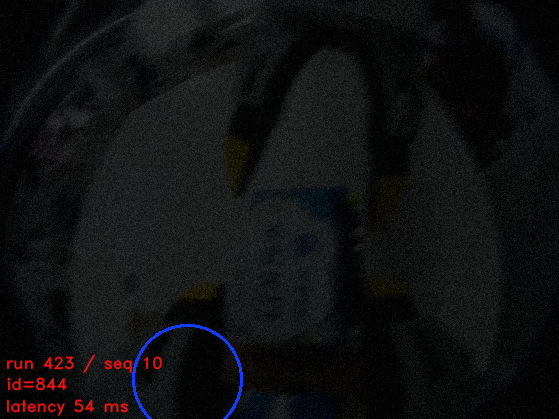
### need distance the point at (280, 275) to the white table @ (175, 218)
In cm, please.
about 20.9 centimetres

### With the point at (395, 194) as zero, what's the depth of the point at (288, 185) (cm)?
about 13.1 centimetres

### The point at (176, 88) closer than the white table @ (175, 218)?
nope

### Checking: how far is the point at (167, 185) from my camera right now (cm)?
about 28.2 centimetres

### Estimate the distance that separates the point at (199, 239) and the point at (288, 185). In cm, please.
about 13.8 centimetres

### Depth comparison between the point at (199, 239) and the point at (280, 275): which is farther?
the point at (199, 239)

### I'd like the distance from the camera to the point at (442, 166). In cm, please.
about 19.7 centimetres

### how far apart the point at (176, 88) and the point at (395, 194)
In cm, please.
about 78.7 centimetres

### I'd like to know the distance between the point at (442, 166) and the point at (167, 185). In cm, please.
about 45.2 centimetres

